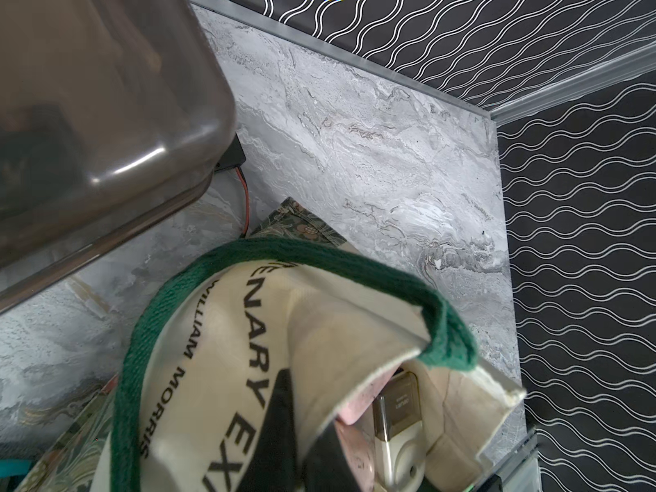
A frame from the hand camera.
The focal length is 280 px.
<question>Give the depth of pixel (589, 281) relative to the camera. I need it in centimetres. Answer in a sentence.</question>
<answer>The estimated depth of pixel (589, 281) from the camera is 64.5 cm.</answer>
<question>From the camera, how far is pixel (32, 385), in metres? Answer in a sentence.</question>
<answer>In camera coordinates, pixel (32, 385) has a depth of 0.198 m.</answer>
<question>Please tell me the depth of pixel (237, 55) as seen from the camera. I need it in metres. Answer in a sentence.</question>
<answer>The range from the camera to pixel (237, 55) is 0.315 m.</answer>
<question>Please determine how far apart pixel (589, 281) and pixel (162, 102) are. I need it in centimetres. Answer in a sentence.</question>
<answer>The Euclidean distance from pixel (589, 281) to pixel (162, 102) measures 83.6 cm.</answer>
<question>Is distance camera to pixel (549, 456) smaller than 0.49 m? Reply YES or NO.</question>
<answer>NO</answer>
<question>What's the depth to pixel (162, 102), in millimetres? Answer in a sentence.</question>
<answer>In this image, the depth of pixel (162, 102) is roughly 81 mm.</answer>
